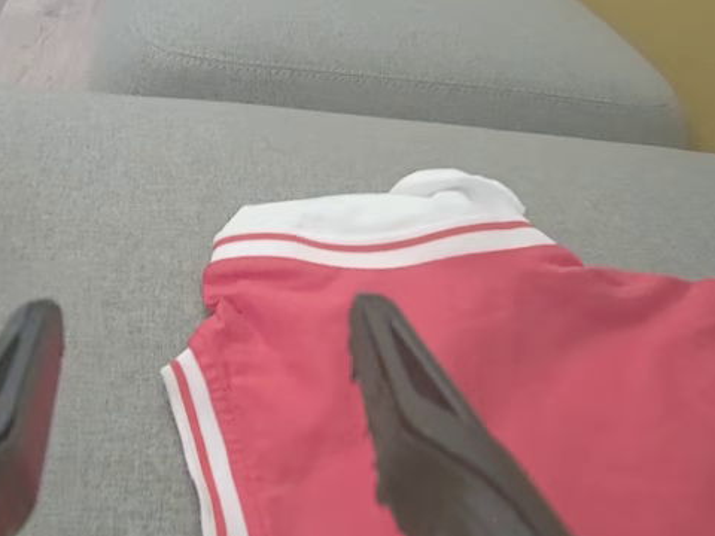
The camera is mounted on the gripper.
Relative to the camera, the surface at (310, 130) sits at a depth of 446 millimetres.
distance from the surface at (404, 39) to the surface at (551, 435) is roughly 490 millimetres
Of the surface at (709, 355) and the surface at (551, 435), the shallower in depth is the surface at (551, 435).
